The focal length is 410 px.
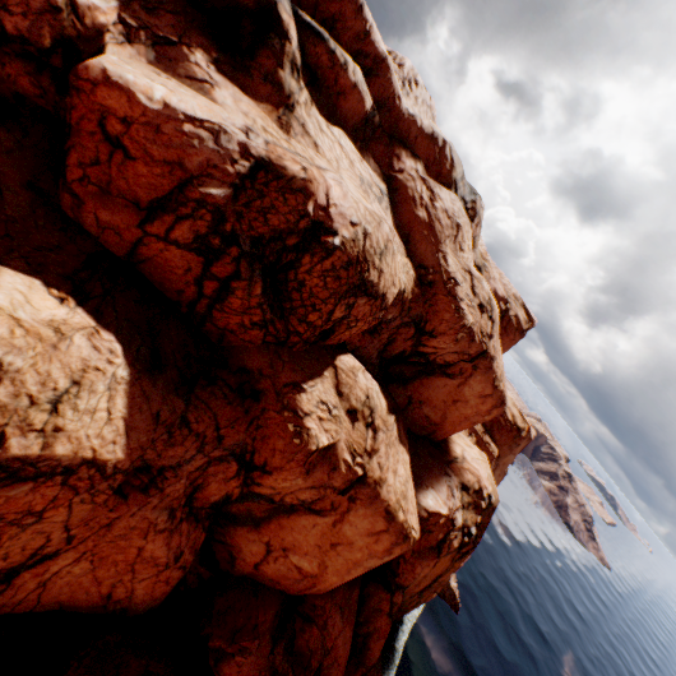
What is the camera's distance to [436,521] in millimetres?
31642

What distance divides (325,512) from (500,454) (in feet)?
124

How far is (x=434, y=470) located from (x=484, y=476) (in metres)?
6.94

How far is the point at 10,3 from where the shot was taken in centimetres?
1453

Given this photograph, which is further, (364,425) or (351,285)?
(364,425)

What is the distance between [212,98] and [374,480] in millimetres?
21665

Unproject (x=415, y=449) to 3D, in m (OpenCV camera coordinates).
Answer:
(6.53, 9.39, 35.52)

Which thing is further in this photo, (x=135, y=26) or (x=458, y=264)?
(x=458, y=264)

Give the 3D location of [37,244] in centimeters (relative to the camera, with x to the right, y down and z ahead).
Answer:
(-1085, -340, 1417)

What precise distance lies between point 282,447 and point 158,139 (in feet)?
47.0

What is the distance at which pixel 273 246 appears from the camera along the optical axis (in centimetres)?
1787

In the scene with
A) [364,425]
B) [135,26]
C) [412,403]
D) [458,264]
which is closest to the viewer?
[135,26]

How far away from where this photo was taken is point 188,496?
19610mm

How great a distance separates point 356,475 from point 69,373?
50.9 ft

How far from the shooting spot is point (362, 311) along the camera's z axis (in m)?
22.4

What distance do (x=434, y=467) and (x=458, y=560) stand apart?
29.0 ft

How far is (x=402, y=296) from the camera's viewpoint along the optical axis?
27244mm

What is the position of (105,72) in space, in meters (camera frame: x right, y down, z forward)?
(-8.52, -9.76, 14.14)

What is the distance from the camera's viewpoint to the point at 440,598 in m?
51.0

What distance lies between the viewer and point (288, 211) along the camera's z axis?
17596 millimetres

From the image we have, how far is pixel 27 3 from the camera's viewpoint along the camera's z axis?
1450 cm

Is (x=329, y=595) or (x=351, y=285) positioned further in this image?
(x=329, y=595)

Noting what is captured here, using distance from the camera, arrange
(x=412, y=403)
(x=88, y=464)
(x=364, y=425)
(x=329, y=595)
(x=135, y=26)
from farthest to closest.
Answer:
(x=412, y=403)
(x=329, y=595)
(x=364, y=425)
(x=135, y=26)
(x=88, y=464)
